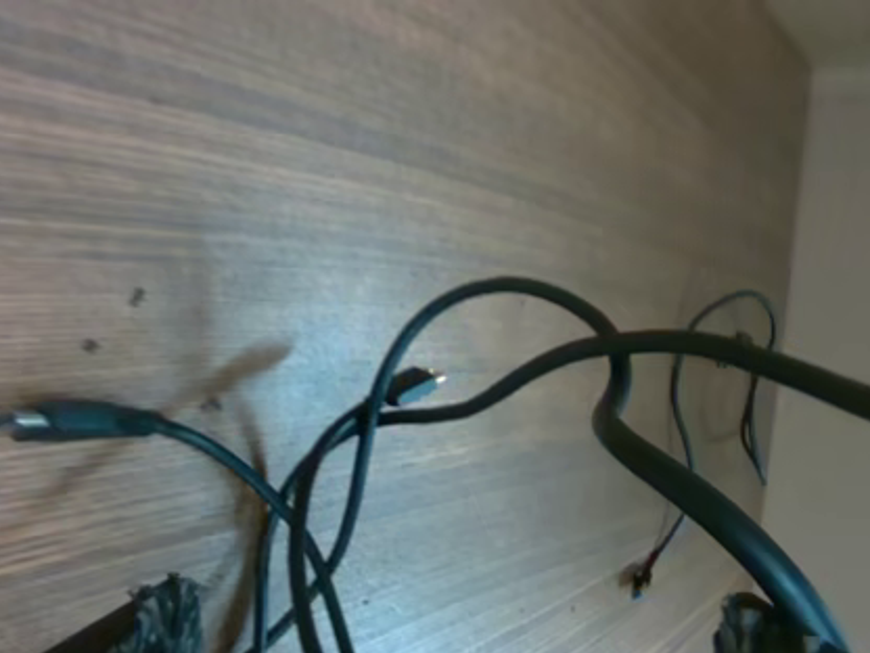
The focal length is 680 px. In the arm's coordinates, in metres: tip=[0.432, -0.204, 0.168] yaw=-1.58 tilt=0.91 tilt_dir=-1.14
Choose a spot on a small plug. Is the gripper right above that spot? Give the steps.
Small plug: pixel (53, 419)
Where the gripper would land: (30, 439)
Gap right in the image ~ 0.006 m
Gap up in the image ~ 0.006 m
Image right, in the arm's axes = (cos(yaw), sin(yaw)) = (cos(-1.58), sin(-1.58)) = (-0.009, -1.000)
Image up, in the arm's axes = (-sin(yaw), cos(yaw)) = (1.000, -0.009)
Move = gap right * image right + gap up * image up = 0.006 * (-0.009, -1.000) + 0.006 * (1.000, -0.009) = (0.006, -0.006) m
New position = tip + move = (0.432, -0.204) + (0.006, -0.006) = (0.438, -0.210) m
Length of the move = sqrt(0.006**2 + (-0.006)**2) = 0.008 m
Lined up (within 0.02 m)? 0.008 < 0.02, so yes
